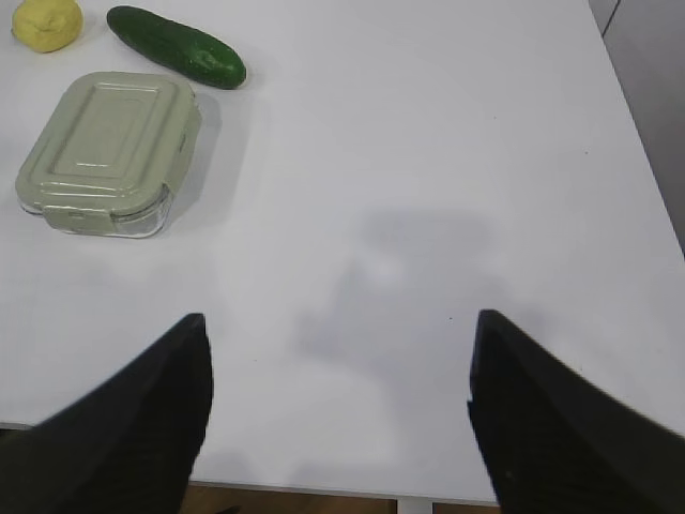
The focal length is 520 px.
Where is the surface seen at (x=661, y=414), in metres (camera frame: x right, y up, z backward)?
(0.206, -0.116, -0.344)

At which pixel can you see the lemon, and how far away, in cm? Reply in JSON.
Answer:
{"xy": [48, 24], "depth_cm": 51.5}

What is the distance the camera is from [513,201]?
44.1 centimetres

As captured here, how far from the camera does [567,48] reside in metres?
0.56

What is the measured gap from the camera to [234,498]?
31.7 centimetres

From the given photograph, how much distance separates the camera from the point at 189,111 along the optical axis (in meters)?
0.41

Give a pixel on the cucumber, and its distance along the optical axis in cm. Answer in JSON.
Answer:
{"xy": [177, 45], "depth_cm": 49.6}

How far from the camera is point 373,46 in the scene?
0.55m

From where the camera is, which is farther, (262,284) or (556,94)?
(556,94)

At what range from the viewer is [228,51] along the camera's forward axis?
49.7 centimetres

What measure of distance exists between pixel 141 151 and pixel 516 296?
0.29 metres

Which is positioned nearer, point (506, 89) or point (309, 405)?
point (309, 405)

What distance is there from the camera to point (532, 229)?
1.397 feet

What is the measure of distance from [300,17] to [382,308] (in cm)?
35.9

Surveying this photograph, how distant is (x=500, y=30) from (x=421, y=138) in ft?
0.63

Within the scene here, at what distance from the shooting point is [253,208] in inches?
16.91

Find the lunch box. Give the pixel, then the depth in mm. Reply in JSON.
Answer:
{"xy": [105, 150], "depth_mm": 380}

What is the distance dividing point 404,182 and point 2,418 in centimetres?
33.2

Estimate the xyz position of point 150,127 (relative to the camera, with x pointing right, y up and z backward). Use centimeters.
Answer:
(-14.5, 8.1, -39.3)

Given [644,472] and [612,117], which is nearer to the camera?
[644,472]
